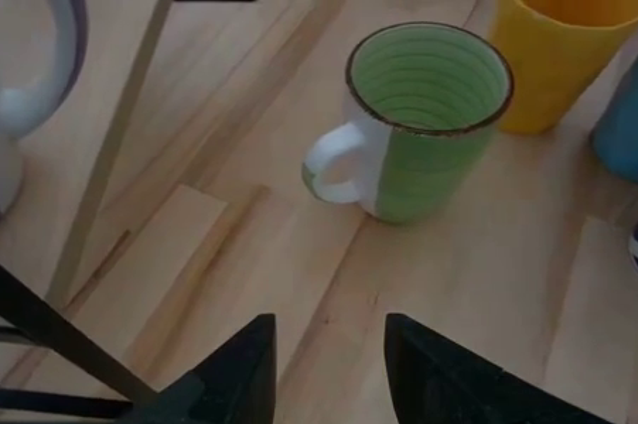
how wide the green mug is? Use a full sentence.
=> For the green mug, the width is 76 millimeters.
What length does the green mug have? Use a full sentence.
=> The longest side of the green mug is approximately 116 millimeters.
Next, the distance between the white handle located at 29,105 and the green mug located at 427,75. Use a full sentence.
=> The distance of the white handle located at 29,105 from the green mug located at 427,75 is about 221 millimeters.
